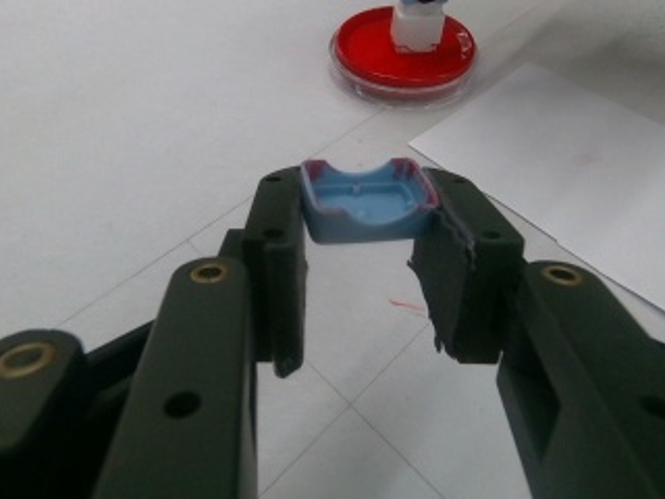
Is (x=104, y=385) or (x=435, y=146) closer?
(x=104, y=385)

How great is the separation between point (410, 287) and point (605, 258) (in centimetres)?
8.0

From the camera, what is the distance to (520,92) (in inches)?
9.51

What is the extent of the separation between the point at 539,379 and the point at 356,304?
0.300 ft

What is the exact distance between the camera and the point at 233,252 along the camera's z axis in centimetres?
9.0

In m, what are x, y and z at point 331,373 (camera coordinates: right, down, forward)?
(0.000, 0.041, 0.150)

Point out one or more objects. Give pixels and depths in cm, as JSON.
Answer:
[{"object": "red dish", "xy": [402, 55], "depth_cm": 23.9}, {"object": "white block", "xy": [416, 23], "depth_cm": 22.9}]

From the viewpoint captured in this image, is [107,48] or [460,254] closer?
[460,254]

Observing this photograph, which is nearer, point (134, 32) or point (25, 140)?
point (25, 140)

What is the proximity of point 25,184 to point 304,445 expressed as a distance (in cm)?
16.9

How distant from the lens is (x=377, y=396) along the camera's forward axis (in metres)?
0.146

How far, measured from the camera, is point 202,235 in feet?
0.603

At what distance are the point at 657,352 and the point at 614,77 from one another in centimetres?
24.4

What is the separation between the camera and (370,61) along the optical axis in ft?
0.775

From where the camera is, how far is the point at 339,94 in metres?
0.240

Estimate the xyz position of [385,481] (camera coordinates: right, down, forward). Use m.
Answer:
(0.015, 0.068, 0.131)

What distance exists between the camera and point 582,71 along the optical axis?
0.253 meters

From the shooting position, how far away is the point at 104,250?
179 millimetres
